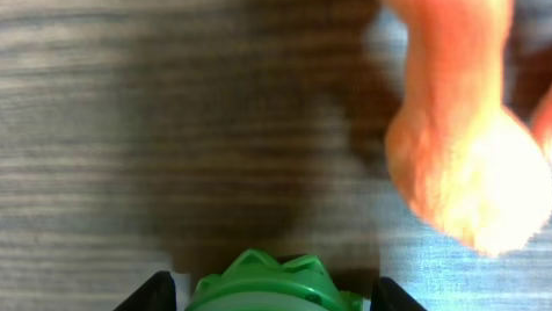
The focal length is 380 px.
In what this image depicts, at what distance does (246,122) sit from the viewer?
9.0 cm

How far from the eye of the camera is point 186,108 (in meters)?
0.091

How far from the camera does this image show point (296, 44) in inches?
3.30

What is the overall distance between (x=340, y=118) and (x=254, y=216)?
0.109 ft

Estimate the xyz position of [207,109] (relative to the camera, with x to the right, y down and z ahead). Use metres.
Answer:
(-0.016, -0.011, 0.090)

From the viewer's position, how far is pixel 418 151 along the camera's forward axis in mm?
61

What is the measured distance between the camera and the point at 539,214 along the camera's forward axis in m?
0.063

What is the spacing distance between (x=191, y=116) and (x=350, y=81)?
0.126ft

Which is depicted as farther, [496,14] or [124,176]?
[124,176]

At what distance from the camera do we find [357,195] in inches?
3.65

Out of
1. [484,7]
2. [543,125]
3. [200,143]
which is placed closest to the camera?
[484,7]

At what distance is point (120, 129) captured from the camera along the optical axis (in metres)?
0.094

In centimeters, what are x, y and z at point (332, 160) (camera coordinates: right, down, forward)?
(1.4, 0.1, 9.1)

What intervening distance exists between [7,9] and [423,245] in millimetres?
116

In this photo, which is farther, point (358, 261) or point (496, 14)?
point (358, 261)

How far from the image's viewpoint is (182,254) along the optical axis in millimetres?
103

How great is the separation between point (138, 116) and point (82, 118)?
1.5 centimetres

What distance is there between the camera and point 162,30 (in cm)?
8.6

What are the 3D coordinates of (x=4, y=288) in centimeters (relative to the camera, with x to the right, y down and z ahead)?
(-8.3, 4.1, 11.4)

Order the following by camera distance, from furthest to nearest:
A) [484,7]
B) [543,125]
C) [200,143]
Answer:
1. [200,143]
2. [543,125]
3. [484,7]

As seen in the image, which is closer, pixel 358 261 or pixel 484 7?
pixel 484 7
